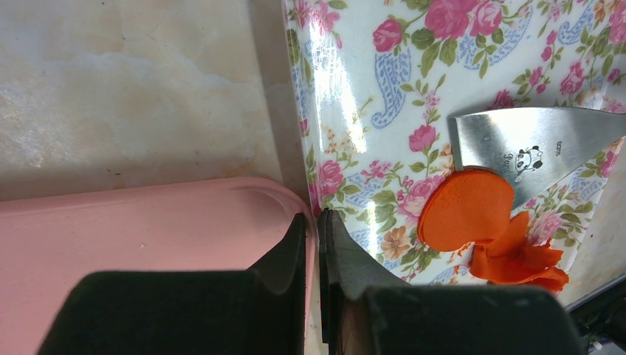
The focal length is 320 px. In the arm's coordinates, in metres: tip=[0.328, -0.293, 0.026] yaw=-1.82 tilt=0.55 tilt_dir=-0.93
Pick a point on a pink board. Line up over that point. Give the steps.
Pink board: at (205, 225)
Where the gripper would land: (318, 219)
Gap right in the picture ≈ -0.049 m
Gap up in the picture ≈ 0.002 m
Picture right, in the arm's axes = (cos(yaw), sin(yaw)) = (cos(-1.82), sin(-1.82)) = (-0.247, -0.969)
Picture up, in the arm's axes = (-sin(yaw), cos(yaw)) = (0.969, -0.247)
Move = gap right × picture right + gap up × picture up = -0.049 × (-0.247, -0.969) + 0.002 × (0.969, -0.247) = (0.014, 0.047) m
Target = tip + move = (0.328, -0.293) + (0.014, 0.047) = (0.342, -0.246) m
Distance to move = √(0.014² + 0.047²) = 0.049 m
Already lined up (within 0.02 m)? 0.049 ≥ 0.02, so no
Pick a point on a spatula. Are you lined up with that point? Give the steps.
Spatula: at (531, 143)
Where the gripper would land: (318, 219)
Gap right in the picture ≈ 0.130 m
Gap up in the picture ≈ 0.022 m
Picture right, in the arm's axes = (cos(yaw), sin(yaw)) = (cos(-1.82), sin(-1.82)) = (-0.247, -0.969)
Picture up, in the arm's axes = (-sin(yaw), cos(yaw)) = (0.969, -0.247)
Move = gap right × picture right + gap up × picture up = 0.130 × (-0.247, -0.969) + 0.022 × (0.969, -0.247) = (-0.011, -0.131) m
Target = tip + move = (0.328, -0.293) + (-0.011, -0.131) = (0.317, -0.424) m
Distance to move = √((-0.011)² + (-0.131)²) = 0.131 m
Lined up (within 0.02 m)? 0.131 ≥ 0.02, so no
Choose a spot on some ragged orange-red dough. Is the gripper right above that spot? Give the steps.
Ragged orange-red dough: at (466, 212)
Where the gripper would land: (318, 219)
Gap right in the picture ≈ 0.096 m
Gap up in the picture ≈ -0.019 m, ignoring height (the point only appears above the landing spot because of the viewpoint)
Picture right, in the arm's axes = (cos(yaw), sin(yaw)) = (cos(-1.82), sin(-1.82)) = (-0.247, -0.969)
Picture up, in the arm's axes = (-sin(yaw), cos(yaw)) = (0.969, -0.247)
Move = gap right × picture right + gap up × picture up = 0.096 × (-0.247, -0.969) + (-0.019) × (0.969, -0.247) = (-0.042, -0.088) m
Target = tip + move = (0.328, -0.293) + (-0.042, -0.088) = (0.286, -0.381) m
Distance to move = √((-0.042)² + (-0.088)²) = 0.098 m
Lined up (within 0.02 m)? 0.098 ≥ 0.02, so no
